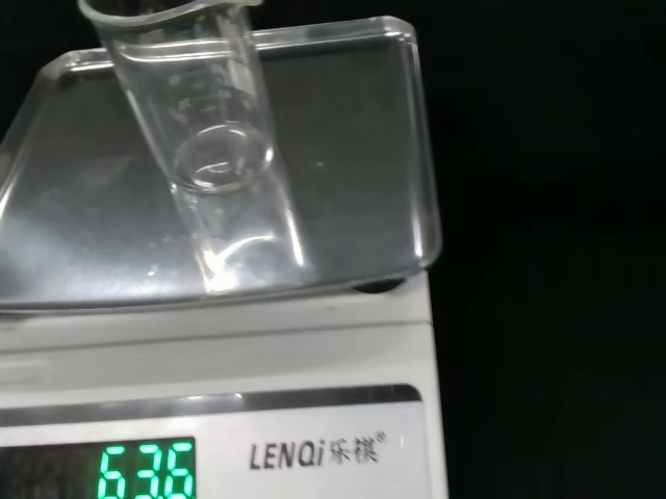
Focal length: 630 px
### Estimate the distance between the camera and point (308, 150). Reply in plain English.
About 26.3 centimeters from the camera.

### Can you estimate how far point (202, 344) is from point (414, 115)? Reply in plain English.
It's about 12.8 centimeters.

### Which one's further back, point (520, 429) or point (296, 37)? Reply in plain English.
Point (296, 37) is more distant.

### I'm trying to figure out if point (552, 322) or point (202, 344) is closer to the camera. Which? Reply in plain English.
Point (202, 344) is nearer.

### Quick check: how far is point (520, 429) from point (223, 219)? Reply in plain English.
Straight line: 13.9 centimeters.

### How far into the scene is point (223, 219), counting from the camera? Reply in plain English.
Close to 24.5 centimeters.

### Please tell me the depth of point (414, 115) as seen from the camera. Reply in plain English.
Estimated at 26.7 centimeters.

